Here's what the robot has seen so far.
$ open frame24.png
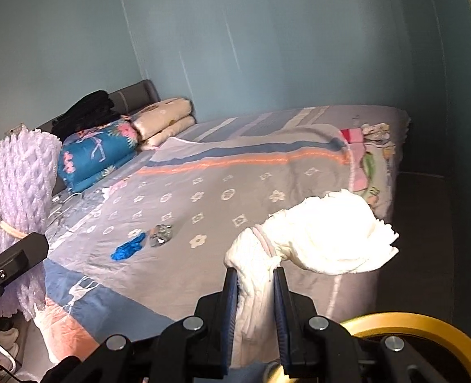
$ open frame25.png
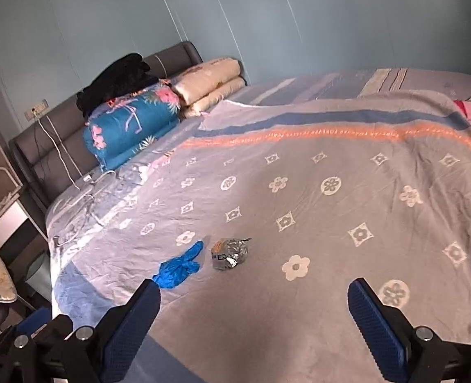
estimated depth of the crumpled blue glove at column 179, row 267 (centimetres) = 45.7
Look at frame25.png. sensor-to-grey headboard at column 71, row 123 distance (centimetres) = 158.8
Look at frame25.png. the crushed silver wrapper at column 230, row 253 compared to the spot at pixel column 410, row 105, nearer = crushed silver wrapper at column 230, row 253
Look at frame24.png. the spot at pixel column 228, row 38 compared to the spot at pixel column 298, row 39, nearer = spot at pixel column 298, row 39
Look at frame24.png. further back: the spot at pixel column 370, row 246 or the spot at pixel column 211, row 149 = spot at pixel column 211, row 149
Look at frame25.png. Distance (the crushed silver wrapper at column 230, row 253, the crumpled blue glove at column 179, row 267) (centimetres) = 11.6
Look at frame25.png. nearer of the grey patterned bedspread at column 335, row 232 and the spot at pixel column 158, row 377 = spot at pixel column 158, row 377
